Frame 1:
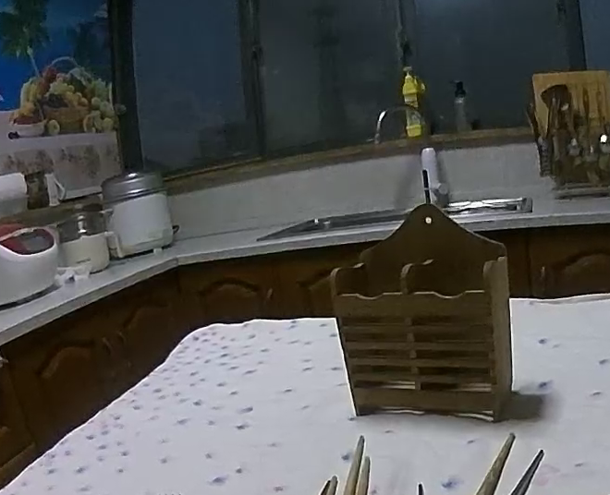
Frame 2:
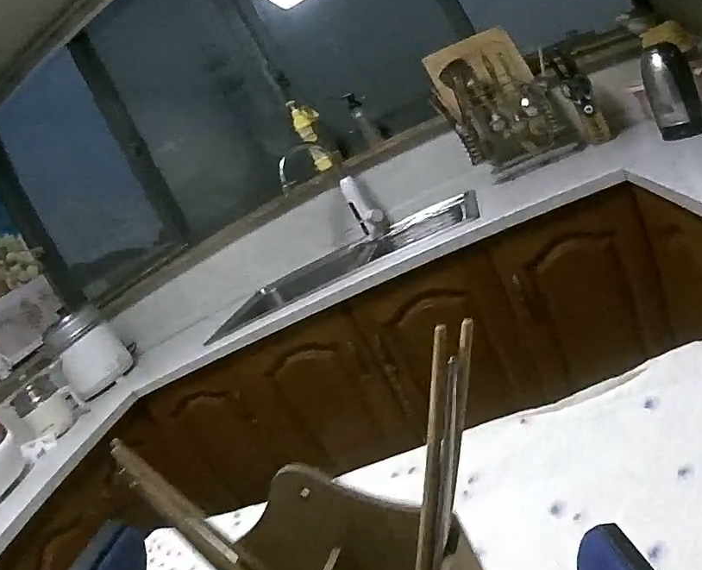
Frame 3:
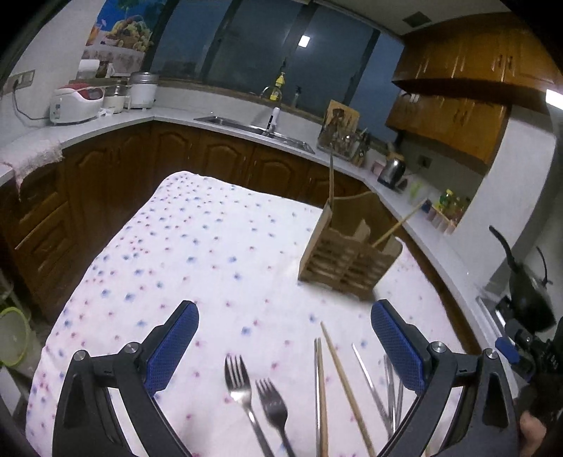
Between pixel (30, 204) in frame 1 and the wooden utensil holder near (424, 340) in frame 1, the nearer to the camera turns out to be the wooden utensil holder near (424, 340) in frame 1.
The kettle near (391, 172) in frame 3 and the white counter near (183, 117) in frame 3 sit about 1.45 m from each other.
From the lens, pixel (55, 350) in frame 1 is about 1.30 m away.
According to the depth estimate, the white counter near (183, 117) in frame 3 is 1.13 m from the camera.
